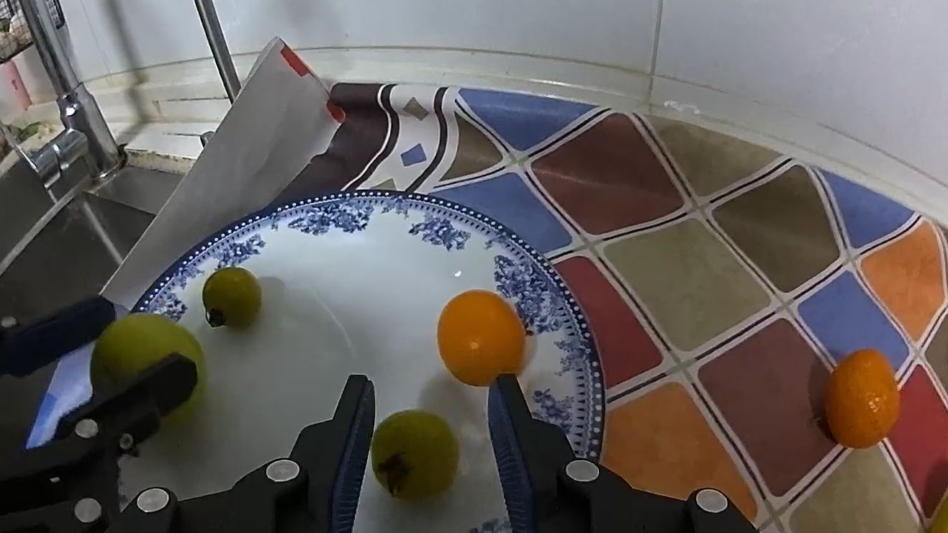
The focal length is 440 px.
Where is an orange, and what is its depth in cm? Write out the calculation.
Pixel: (481, 336)
Opposite edges: (440, 353), (519, 320)
Span in the image = √((519 - 440)² + (353 - 320)²) = 86 px
Actual span ≈ 3.1 cm
Depth = focal length · actual span / span in the image = 440 · 3.1 / 86 = 15.9 cm
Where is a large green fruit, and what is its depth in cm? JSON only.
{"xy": [145, 349], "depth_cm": 13.7}
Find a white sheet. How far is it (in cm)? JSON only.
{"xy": [238, 175], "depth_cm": 23.4}
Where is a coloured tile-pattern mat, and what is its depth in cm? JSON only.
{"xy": [749, 275], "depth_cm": 18.5}
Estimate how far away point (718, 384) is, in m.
0.15
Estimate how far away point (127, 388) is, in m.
0.11
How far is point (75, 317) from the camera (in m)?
0.14
